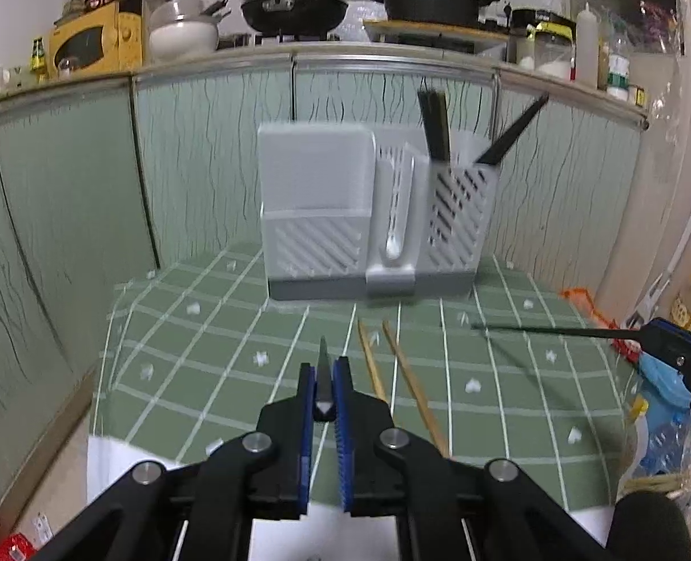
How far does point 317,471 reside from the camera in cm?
21.8

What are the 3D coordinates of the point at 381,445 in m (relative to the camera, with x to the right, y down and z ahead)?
(0.009, 0.038, 0.075)

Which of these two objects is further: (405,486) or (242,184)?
(242,184)

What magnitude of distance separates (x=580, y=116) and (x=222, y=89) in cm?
84.3

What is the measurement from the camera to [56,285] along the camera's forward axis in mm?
573

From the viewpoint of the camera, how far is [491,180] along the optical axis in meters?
0.326

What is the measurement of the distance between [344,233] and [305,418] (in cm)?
26.2

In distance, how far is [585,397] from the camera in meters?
0.272

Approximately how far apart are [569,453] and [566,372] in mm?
101

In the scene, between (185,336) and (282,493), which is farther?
(185,336)

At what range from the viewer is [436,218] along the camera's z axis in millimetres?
343

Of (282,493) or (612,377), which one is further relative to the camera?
(612,377)

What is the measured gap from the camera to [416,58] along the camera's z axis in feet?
2.073

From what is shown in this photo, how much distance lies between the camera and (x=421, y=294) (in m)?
0.392

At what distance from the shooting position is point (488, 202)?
1.117ft

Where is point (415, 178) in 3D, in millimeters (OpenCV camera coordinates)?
(67, -96, 318)

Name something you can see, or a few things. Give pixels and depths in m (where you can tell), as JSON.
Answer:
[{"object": "grey slotted plastic utensil holder", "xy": [366, 212], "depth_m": 0.328}, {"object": "green checked tablecloth", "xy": [216, 343], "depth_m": 0.320}, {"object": "thin dark chopstick", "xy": [323, 372]}]

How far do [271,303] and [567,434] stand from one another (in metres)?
0.328
